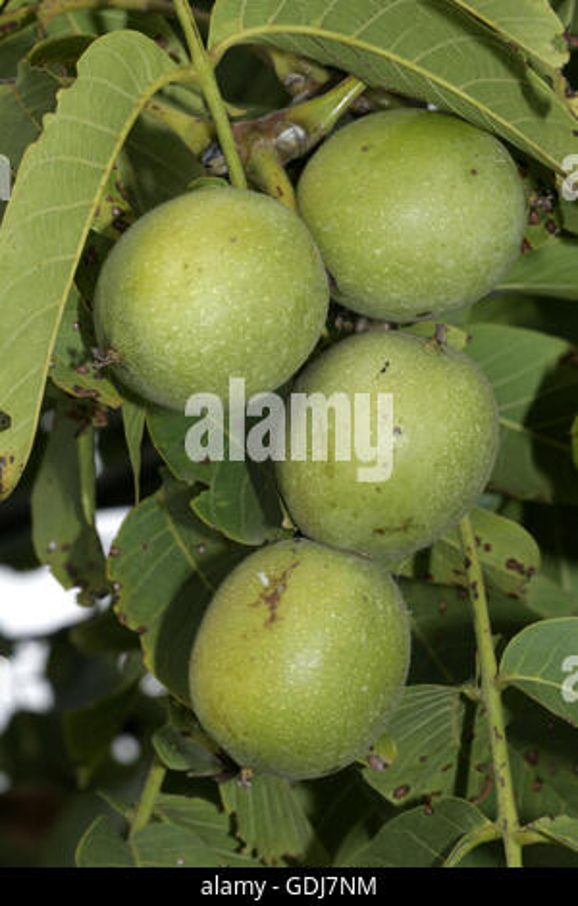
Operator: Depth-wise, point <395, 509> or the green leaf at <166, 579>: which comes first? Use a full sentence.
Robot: Between point <395, 509> and the green leaf at <166, 579>, the lens is nearest to point <395, 509>.
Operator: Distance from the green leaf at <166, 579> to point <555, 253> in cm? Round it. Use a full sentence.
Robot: distance from point <555, 253> to the green leaf at <166, 579> is roughly 12 cm
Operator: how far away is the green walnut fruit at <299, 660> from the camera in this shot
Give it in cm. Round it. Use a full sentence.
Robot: From the lens, the green walnut fruit at <299, 660> is about 35 cm away.
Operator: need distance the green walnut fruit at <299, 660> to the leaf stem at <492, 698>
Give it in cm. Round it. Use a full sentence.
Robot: Going straight from the green walnut fruit at <299, 660> to the leaf stem at <492, 698> covers 6 cm.
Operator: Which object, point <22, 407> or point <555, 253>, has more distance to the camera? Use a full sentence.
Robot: Of point <22, 407> and point <555, 253>, the one with the larger depth is point <555, 253>.
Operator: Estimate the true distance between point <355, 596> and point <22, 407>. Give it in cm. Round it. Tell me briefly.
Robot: Point <355, 596> and point <22, 407> are 8 cm apart.
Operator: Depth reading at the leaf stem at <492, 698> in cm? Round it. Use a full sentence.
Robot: From the viewpoint of this photo, the leaf stem at <492, 698> is 39 cm away.
